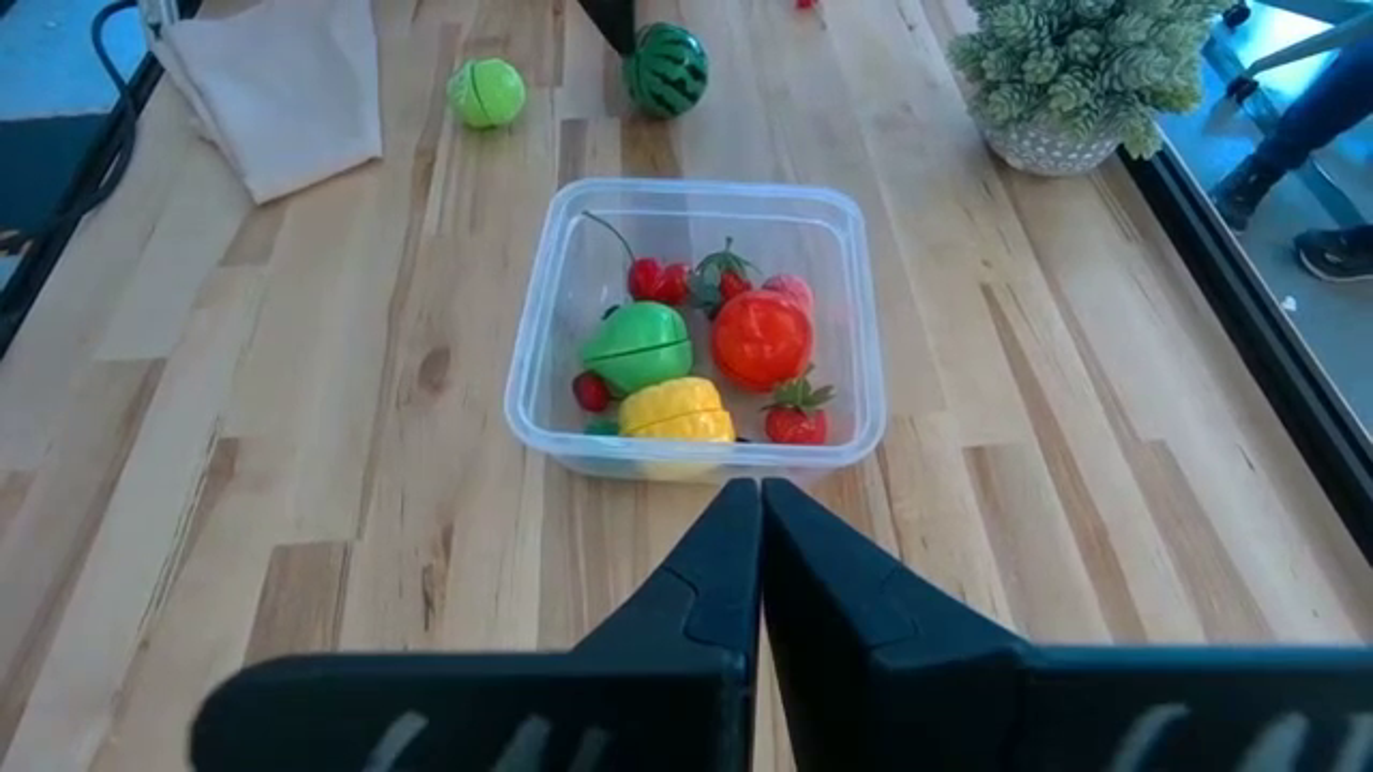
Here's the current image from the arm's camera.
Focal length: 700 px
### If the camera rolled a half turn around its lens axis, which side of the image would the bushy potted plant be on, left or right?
Left

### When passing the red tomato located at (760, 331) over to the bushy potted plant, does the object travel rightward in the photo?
Yes

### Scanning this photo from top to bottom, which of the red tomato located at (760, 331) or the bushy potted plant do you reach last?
The red tomato

